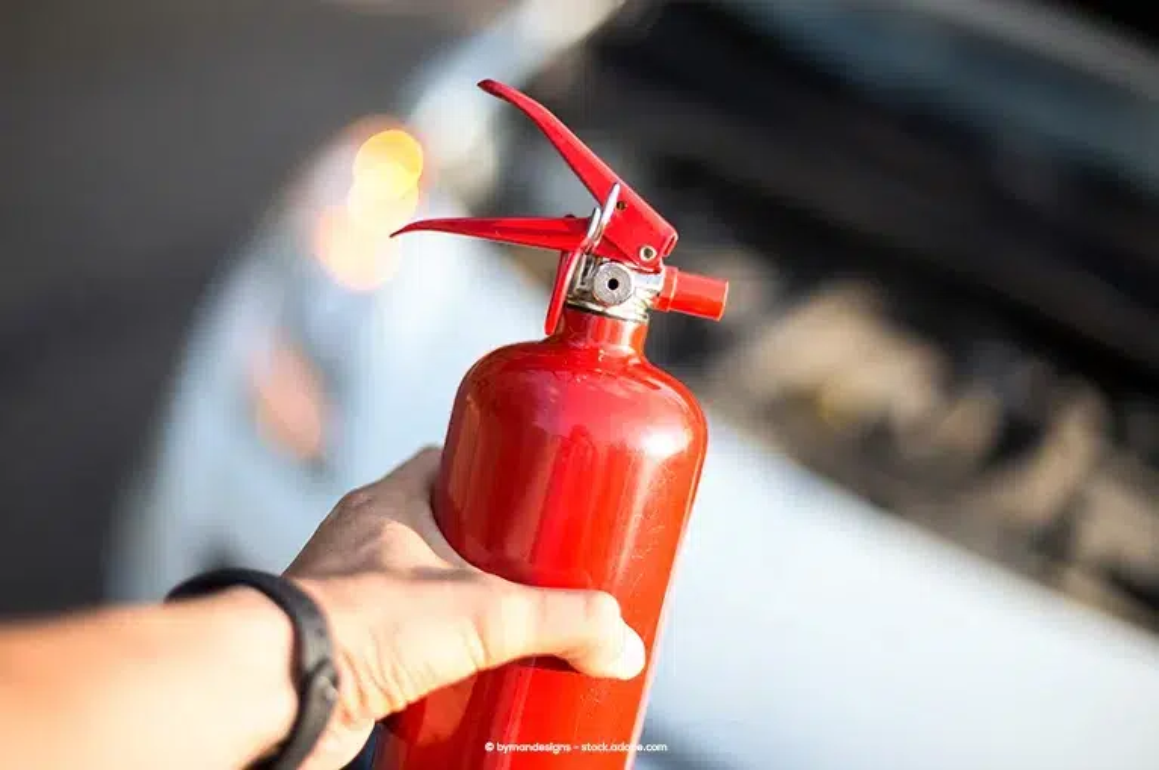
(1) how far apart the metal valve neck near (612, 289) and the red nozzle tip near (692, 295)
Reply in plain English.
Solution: 31 mm
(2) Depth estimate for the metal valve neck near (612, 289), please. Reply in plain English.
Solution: Its depth is about 647 mm.
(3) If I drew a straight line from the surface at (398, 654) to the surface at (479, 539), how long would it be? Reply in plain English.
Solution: It comes to 56 mm.
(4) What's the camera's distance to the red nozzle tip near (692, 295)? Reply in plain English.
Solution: Estimated at 662 mm.
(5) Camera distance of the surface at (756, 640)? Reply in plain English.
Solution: The depth is 818 mm.
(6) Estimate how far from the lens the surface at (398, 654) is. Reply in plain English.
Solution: I'd estimate 600 mm.
